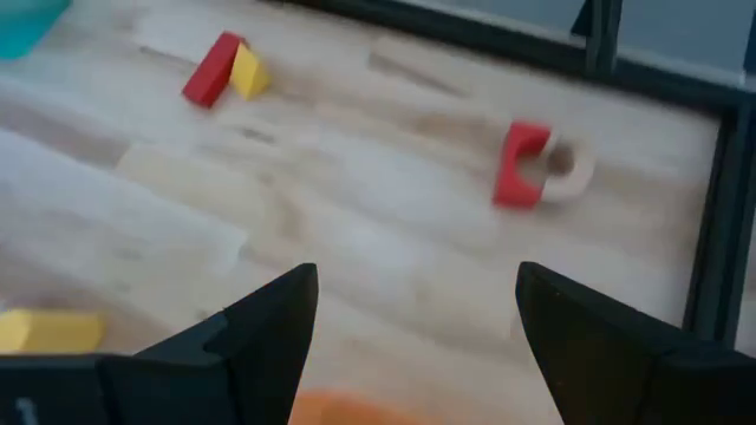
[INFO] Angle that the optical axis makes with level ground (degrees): 70
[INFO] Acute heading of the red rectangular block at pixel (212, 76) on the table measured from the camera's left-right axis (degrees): 65
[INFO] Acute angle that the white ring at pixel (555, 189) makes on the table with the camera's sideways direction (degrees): 53
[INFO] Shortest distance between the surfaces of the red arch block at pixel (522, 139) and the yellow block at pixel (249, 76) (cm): 21.7
